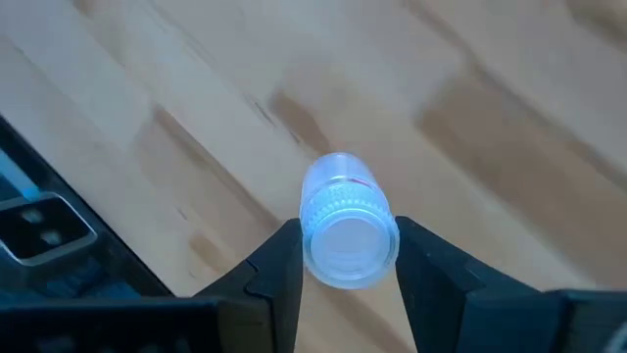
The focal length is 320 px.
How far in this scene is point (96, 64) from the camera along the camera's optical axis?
197 millimetres

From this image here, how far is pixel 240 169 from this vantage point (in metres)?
0.18

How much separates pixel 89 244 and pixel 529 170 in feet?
0.82

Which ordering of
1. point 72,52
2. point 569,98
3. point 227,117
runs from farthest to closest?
1. point 72,52
2. point 227,117
3. point 569,98

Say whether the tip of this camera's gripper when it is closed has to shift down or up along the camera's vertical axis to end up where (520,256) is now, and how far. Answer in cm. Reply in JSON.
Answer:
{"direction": "down", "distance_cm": 2.0}

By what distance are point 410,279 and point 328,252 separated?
0.080 ft

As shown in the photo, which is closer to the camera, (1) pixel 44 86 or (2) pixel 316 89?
(2) pixel 316 89

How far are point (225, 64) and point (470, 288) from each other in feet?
0.53

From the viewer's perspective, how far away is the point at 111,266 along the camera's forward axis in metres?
0.21

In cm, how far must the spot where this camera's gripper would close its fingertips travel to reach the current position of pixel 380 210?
1.9

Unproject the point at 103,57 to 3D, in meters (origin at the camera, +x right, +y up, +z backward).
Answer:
(-0.135, 0.074, -0.195)

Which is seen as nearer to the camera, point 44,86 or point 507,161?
point 507,161

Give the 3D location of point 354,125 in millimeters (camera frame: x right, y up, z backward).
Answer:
(18, 26, -162)

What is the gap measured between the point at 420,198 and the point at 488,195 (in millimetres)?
31

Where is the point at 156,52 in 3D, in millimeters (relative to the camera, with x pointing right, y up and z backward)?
(-96, 73, -185)

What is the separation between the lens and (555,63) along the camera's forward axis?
0.445 feet

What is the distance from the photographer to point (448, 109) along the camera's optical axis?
15.0 cm

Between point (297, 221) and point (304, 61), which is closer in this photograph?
point (297, 221)

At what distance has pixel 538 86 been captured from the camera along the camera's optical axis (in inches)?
5.46

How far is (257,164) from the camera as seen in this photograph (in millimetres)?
180

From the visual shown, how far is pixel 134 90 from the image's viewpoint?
19.3cm

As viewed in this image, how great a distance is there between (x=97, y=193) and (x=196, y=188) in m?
0.08

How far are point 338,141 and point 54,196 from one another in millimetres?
186

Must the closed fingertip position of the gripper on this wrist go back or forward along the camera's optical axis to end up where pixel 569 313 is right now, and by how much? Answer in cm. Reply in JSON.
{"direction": "back", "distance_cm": 7.0}

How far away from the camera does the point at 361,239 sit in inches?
3.68

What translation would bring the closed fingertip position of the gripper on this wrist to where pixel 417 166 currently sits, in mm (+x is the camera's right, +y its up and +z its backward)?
(38, 23, -49)

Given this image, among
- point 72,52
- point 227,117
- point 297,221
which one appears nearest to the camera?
point 297,221
